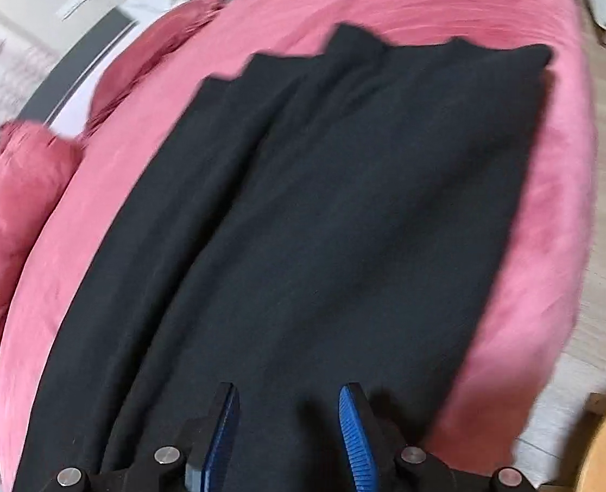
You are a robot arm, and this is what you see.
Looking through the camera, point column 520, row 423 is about 94 millimetres away.
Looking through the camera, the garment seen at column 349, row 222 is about 176 millimetres away.
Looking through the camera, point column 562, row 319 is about 103 millimetres away.
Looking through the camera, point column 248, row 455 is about 139 millimetres away.
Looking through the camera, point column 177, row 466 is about 63 millimetres away.
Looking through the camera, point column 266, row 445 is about 139 millimetres away.
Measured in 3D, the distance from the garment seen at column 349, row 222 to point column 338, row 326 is 55 millimetres.
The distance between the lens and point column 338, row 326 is 156 millimetres.
